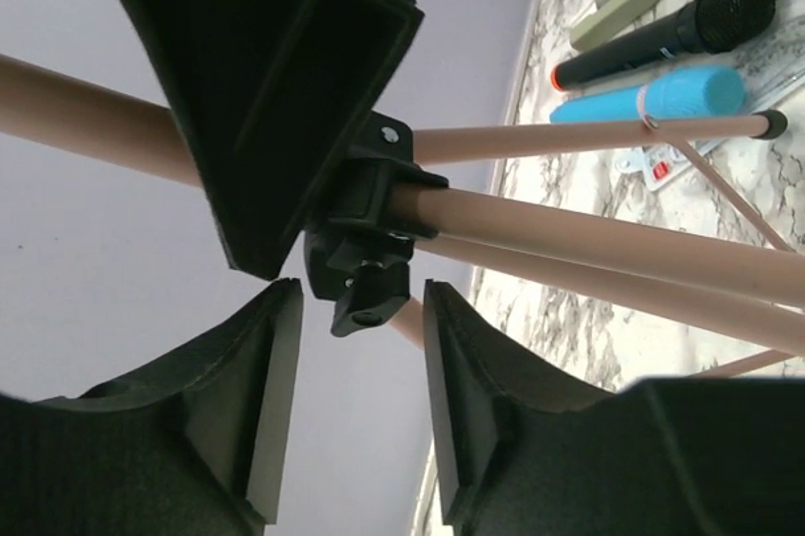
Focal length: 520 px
Would the blue microphone at column 712, row 90 be on the right or left hand side of a person looking over the camera's shoulder? Answer: right
To bring the blue microphone at column 712, row 90 and the gripper together by moving only the blue microphone at column 712, row 90, which way should it go in the camera view: left or right? Answer: left
